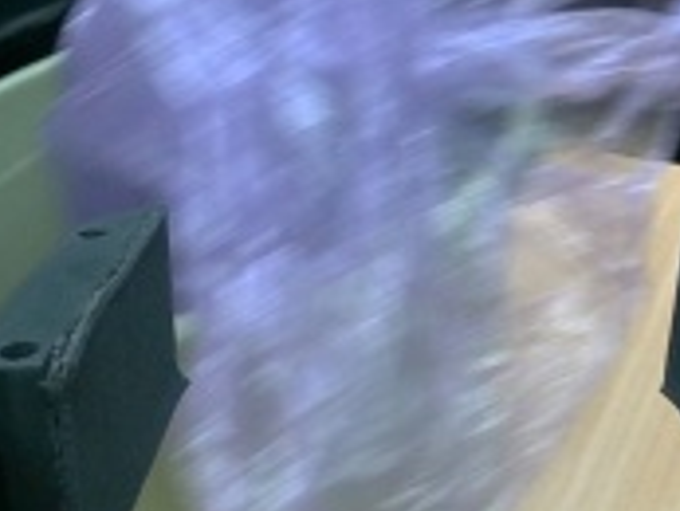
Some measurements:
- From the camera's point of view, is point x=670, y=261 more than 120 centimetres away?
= No.
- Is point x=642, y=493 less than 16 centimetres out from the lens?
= No.
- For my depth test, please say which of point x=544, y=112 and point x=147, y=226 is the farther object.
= point x=544, y=112
